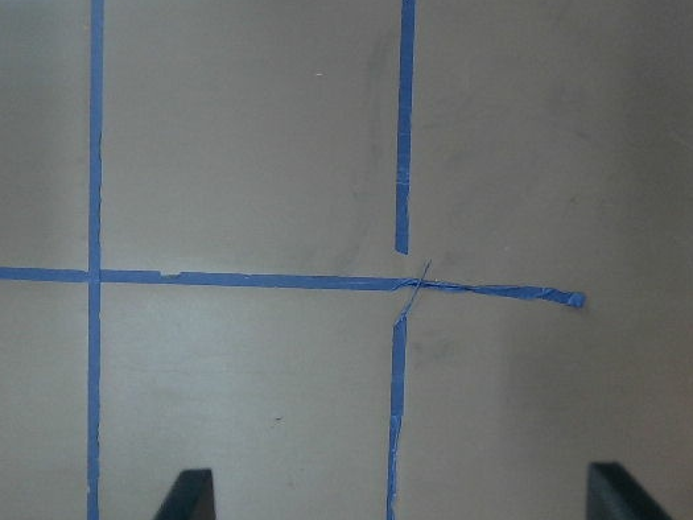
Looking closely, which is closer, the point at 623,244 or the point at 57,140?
the point at 623,244

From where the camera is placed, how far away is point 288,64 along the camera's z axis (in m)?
0.465

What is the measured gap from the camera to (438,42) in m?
0.453

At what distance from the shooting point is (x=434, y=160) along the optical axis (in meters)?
0.458

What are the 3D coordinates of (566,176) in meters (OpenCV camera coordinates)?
(0.161, -0.061, 0.448)

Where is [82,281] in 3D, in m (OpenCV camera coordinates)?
(-0.211, 0.017, 0.492)

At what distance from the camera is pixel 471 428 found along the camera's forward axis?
465mm

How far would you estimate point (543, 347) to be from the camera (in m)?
0.456

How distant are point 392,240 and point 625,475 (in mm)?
335

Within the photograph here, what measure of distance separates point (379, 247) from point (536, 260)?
0.383ft

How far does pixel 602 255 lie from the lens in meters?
0.448

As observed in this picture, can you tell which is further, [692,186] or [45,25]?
[45,25]

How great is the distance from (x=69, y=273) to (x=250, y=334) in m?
0.155

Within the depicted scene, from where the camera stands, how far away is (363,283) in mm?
468

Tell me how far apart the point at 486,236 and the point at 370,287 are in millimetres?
95

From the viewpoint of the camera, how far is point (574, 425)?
45.6cm

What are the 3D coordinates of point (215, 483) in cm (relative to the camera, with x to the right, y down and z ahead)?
(-10.4, 17.8, 48.8)

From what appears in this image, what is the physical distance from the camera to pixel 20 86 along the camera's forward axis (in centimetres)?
48.9

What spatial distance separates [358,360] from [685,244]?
254 mm

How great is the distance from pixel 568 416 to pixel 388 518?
15.8 centimetres

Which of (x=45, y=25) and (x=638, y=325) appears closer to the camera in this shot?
(x=638, y=325)
